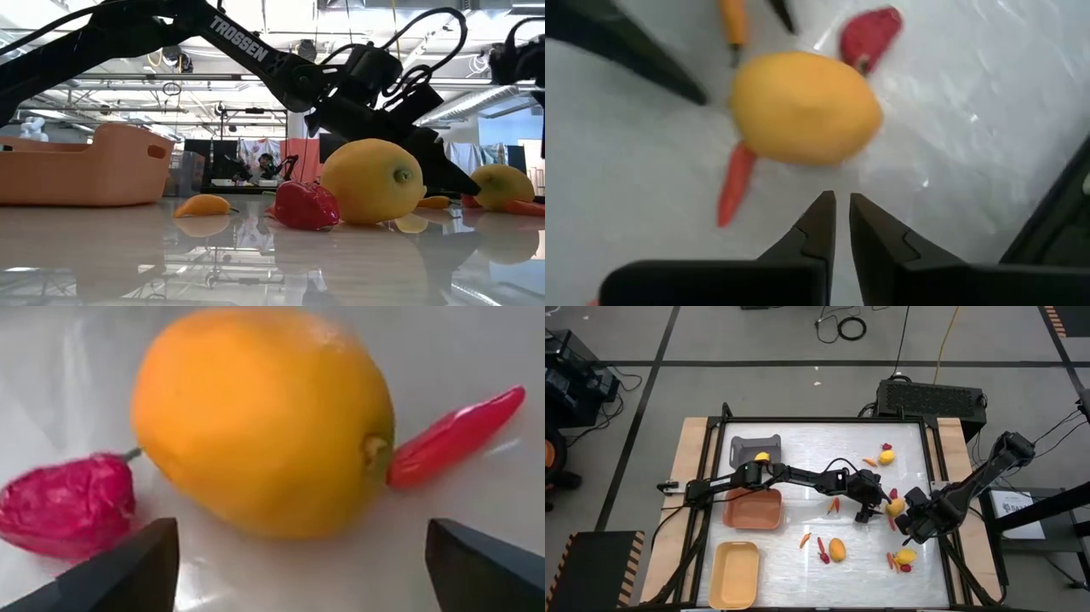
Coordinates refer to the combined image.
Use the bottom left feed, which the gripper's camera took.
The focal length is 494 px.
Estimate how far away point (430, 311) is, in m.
0.191
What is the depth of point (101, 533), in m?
0.134
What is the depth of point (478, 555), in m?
0.088
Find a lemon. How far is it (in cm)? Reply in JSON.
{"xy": [263, 419], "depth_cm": 10.5}
